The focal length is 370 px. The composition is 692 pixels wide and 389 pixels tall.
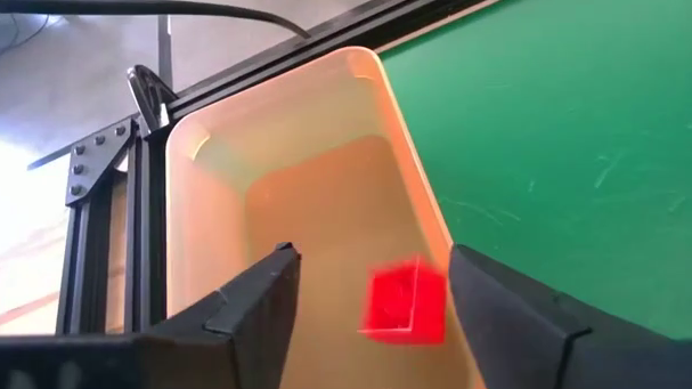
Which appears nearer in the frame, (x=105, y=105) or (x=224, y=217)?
(x=224, y=217)

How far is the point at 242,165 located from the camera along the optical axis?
27.0 cm

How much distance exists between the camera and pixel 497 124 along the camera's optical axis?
0.240 m

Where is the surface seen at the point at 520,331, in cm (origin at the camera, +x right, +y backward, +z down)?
(3.4, -7.1, 2.6)

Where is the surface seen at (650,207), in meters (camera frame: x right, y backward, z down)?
(0.161, -0.195, 0.007)

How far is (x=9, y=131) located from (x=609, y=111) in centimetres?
279.2

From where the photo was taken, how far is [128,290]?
10.30 inches

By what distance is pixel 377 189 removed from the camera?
9.64 inches

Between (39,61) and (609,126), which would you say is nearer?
(609,126)

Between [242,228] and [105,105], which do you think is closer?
[242,228]

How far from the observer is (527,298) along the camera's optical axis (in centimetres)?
7.1

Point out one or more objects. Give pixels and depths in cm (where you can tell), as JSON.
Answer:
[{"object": "black frame rail", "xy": [145, 232], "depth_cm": 27.6}, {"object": "small red brick", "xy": [405, 300]}]

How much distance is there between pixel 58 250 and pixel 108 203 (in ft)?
0.210

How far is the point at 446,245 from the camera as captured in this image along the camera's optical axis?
0.684 feet

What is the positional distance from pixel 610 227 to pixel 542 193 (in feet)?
0.123

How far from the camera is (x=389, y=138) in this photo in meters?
0.257

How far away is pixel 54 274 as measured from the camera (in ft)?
0.997

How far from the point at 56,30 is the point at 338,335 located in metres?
3.137
